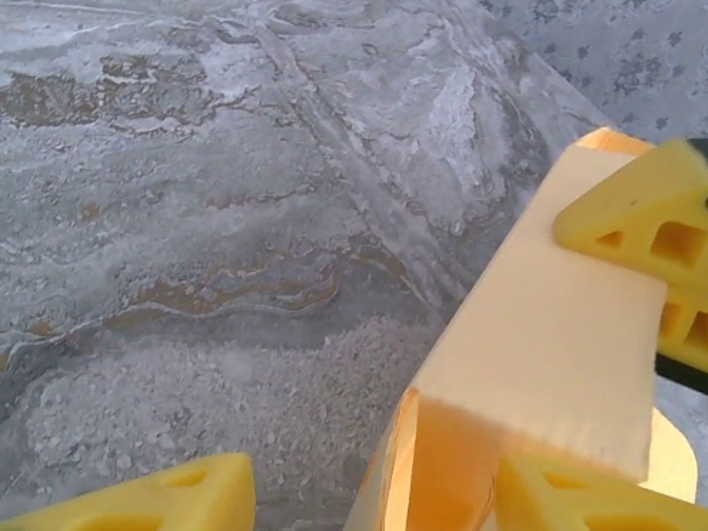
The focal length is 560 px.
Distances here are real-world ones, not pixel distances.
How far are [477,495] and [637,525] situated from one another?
35mm

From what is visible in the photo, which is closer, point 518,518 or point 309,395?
point 518,518

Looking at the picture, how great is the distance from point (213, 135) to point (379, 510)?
7.75 inches

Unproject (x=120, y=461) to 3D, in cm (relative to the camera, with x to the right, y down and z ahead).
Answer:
(-6.5, 5.5, 15.7)

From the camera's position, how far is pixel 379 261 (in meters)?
0.26

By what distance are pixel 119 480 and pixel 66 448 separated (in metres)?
0.02

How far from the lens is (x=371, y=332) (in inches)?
9.18

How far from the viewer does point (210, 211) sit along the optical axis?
0.23m

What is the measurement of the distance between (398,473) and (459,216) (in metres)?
0.23

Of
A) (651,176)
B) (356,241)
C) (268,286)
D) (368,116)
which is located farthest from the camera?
(368,116)

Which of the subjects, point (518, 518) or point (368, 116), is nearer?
point (518, 518)

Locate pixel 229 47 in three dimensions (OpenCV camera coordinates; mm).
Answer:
(-65, -113, 293)

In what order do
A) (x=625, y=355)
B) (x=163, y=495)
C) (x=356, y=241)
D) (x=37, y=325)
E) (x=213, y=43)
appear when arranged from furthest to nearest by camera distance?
(x=213, y=43), (x=356, y=241), (x=37, y=325), (x=625, y=355), (x=163, y=495)

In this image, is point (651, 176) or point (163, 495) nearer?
point (163, 495)

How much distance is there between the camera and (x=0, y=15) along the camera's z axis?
226 millimetres

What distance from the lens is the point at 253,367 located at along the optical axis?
0.643 ft

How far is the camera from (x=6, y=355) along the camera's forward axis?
158mm

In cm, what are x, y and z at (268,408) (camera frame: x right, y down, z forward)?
(-2.9, 4.8, 19.0)

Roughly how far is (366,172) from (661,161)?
0.569 ft

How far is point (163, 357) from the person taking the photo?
0.595 ft

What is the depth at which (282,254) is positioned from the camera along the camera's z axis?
0.763ft

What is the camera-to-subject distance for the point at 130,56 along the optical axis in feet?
0.82

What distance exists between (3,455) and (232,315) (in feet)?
0.27
